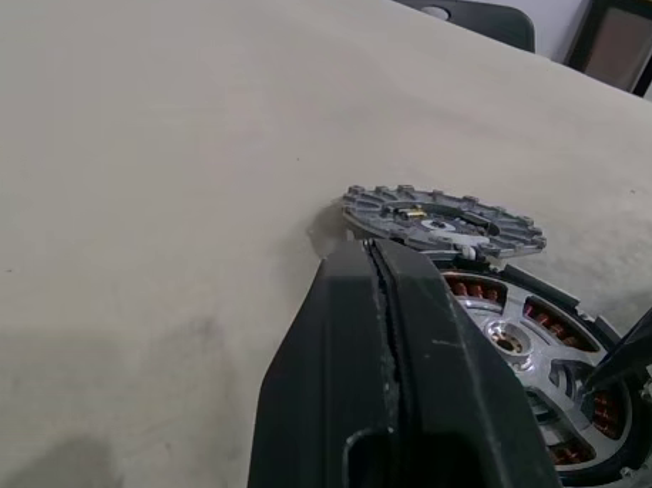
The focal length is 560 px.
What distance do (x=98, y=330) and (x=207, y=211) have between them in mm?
78

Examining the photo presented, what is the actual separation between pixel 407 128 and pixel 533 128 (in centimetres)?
11.7

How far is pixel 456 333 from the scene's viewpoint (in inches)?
2.80

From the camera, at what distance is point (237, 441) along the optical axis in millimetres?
158

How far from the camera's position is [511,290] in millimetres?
206

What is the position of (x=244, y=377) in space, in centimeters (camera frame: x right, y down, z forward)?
(-2.5, 4.1, 17.5)

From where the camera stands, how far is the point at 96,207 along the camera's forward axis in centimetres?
22.3

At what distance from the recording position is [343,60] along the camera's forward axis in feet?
1.477

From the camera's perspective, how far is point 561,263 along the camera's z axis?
273 millimetres

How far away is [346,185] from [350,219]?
53mm

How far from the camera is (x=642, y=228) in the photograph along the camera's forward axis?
1.053 feet

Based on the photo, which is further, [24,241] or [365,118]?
[365,118]

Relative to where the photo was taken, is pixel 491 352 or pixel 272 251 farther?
pixel 272 251

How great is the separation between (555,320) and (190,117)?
211mm

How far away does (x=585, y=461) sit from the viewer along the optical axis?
0.523ft

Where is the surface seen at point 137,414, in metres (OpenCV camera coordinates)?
(-0.052, 0.047, 0.156)

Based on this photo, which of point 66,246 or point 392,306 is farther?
point 66,246

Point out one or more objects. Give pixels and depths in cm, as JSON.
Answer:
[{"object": "lid", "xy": [442, 218], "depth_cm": 23.6}]
